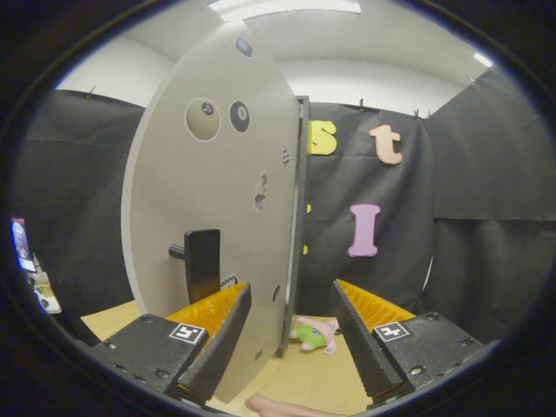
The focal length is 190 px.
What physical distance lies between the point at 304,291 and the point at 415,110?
1.627m

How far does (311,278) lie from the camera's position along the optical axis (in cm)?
104.1

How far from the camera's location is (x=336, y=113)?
1048 millimetres

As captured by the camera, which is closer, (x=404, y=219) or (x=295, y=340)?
(x=295, y=340)

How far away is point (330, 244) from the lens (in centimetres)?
103.1

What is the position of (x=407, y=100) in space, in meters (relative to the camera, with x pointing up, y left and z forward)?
(0.987, -0.988, 0.971)

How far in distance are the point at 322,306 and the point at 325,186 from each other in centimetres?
85.0

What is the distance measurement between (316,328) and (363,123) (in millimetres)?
1295

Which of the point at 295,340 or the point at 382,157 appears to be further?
the point at 382,157

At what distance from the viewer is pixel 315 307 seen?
3.352 ft

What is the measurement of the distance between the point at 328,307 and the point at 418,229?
785 millimetres

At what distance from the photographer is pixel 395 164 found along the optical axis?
0.945 metres

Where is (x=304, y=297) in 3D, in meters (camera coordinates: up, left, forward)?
(-0.630, -0.162, 1.039)

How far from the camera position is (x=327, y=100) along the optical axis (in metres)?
1.144

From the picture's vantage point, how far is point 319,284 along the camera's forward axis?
1028 mm

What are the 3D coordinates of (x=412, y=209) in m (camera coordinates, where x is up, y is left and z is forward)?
(-0.001, -0.786, 0.912)

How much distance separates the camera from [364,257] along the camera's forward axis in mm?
979

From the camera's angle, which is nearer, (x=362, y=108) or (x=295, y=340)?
(x=295, y=340)

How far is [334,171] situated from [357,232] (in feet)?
1.389

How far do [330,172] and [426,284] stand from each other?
101.5cm

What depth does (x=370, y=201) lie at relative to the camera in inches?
38.79
